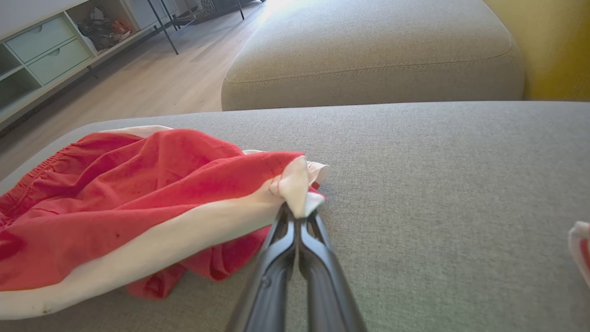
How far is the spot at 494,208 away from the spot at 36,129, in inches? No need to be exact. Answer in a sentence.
The distance separating the spot at 494,208 and the spot at 36,129 is roughly 86 inches.

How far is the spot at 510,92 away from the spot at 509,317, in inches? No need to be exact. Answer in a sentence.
The distance separating the spot at 510,92 and the spot at 509,317 is roughly 16 inches.

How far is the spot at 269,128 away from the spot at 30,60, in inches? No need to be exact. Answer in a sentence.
The distance separating the spot at 269,128 and the spot at 30,60 is roughly 77 inches.

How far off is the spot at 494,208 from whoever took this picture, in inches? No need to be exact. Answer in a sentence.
The distance from the camera to the spot at 494,208 is 6 inches.

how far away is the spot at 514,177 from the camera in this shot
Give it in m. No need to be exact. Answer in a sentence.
Seen from the camera, the spot at 514,177 lies at a depth of 0.17 meters.

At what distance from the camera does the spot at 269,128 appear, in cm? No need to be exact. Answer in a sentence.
Seen from the camera, the spot at 269,128 lies at a depth of 27 centimeters.

